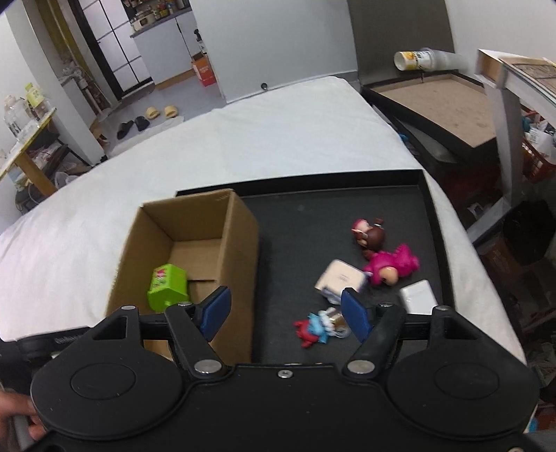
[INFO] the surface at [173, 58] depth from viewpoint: 213.7 centimeters.
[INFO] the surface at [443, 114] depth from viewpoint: 49.6 centimeters.
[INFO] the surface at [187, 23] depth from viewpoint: 186.2 centimeters.
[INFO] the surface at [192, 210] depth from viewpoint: 33.6 centimeters.
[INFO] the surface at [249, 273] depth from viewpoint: 30.4 centimeters.
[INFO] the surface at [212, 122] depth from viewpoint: 63.9 centimeters.
